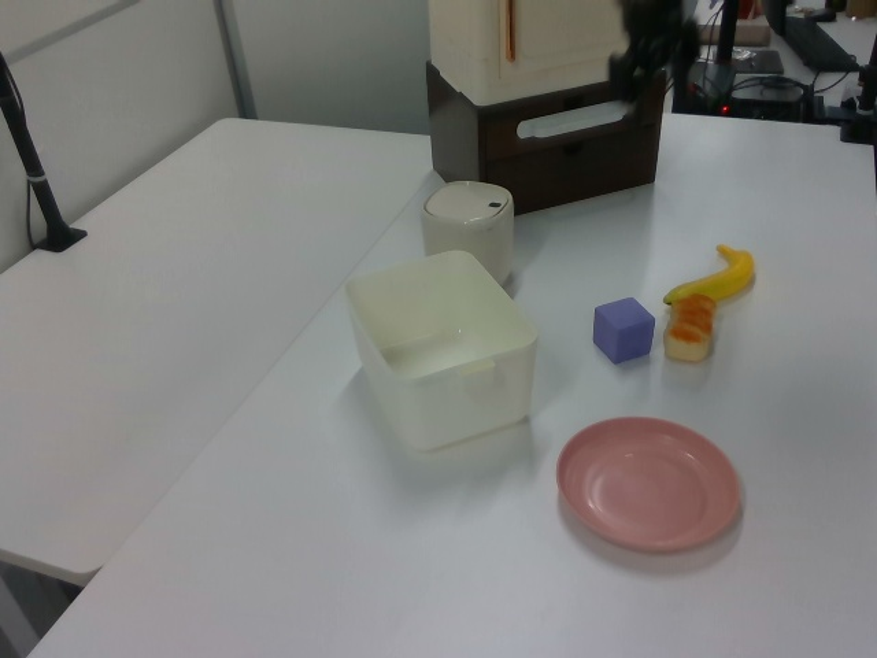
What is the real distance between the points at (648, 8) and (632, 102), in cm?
11.6
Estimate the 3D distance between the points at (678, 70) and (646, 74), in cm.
8.8
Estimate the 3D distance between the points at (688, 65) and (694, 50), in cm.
2.0
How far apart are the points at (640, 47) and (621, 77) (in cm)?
4.3
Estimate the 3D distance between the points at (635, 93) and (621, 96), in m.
0.022
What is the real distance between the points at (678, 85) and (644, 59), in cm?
10.3
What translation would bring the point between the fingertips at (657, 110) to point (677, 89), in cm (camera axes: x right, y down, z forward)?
3.1, -3.1, 1.2
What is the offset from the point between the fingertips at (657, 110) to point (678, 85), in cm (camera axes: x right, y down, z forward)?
3.1, -3.5, 0.6
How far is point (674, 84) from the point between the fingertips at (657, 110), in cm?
4.7
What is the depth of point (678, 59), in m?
1.074
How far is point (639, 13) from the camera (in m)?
1.002
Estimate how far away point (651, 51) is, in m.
1.043
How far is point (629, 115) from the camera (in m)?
1.080
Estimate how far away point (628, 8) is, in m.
1.012
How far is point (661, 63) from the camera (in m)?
1.064
